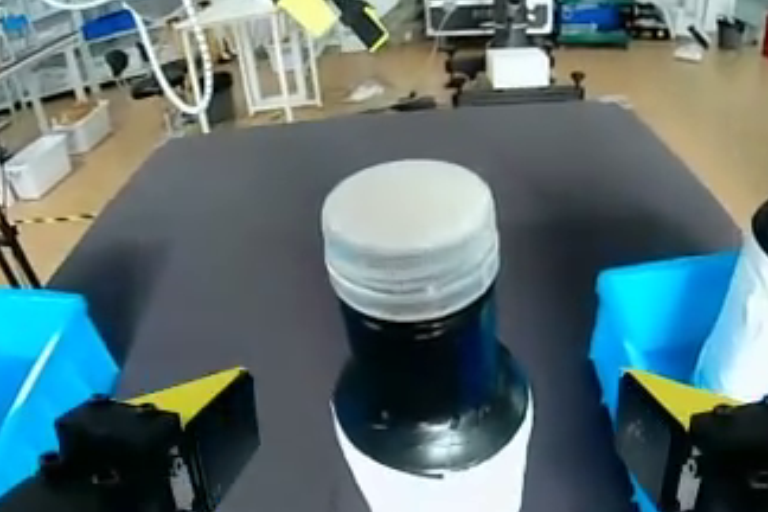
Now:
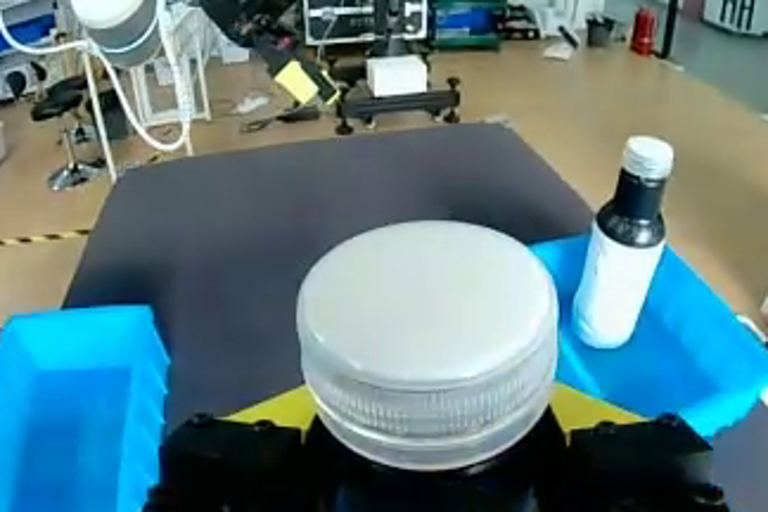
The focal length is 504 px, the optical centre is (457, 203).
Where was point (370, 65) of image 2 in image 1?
[491, 56]
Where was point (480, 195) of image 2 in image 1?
[582, 187]
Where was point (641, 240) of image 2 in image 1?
out of view
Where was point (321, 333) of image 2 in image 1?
moved
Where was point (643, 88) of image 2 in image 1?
out of view
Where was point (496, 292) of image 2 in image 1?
moved
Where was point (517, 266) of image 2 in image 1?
moved
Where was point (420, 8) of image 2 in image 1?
[545, 1]
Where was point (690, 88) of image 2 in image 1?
out of view
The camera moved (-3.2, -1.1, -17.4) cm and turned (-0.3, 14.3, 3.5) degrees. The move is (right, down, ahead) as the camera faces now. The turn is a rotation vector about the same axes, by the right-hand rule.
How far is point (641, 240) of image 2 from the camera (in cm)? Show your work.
Match in image 1: out of view, so can't triangulate
Estimated depth ≈ 38.6 cm
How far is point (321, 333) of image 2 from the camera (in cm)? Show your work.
Match in image 1: it moved, so can't triangulate
Estimated depth ≈ 7.6 cm
